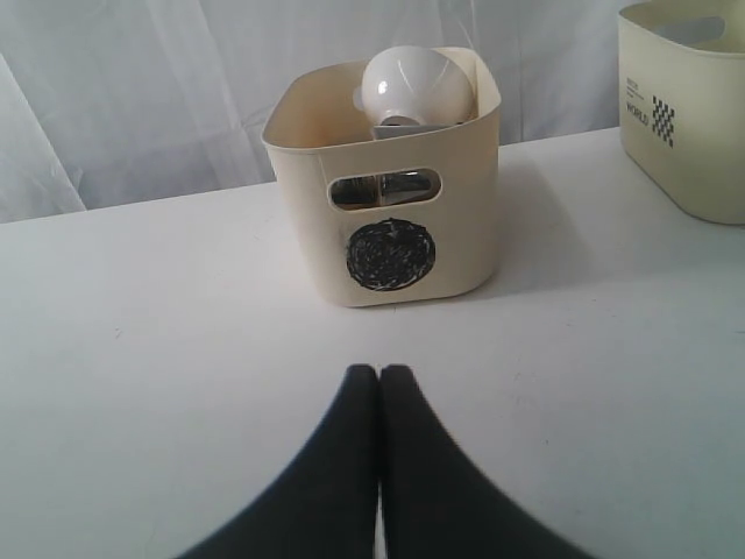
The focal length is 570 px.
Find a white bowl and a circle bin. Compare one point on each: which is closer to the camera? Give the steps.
White bowl: at (414, 86), depth ≈ 50.7 cm
Circle bin: at (414, 249), depth ≈ 42.2 cm
Depths: 42.2 < 50.7
Closer to the camera: circle bin
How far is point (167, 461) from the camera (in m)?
0.355
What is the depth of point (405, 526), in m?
0.065
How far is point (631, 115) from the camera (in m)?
0.573
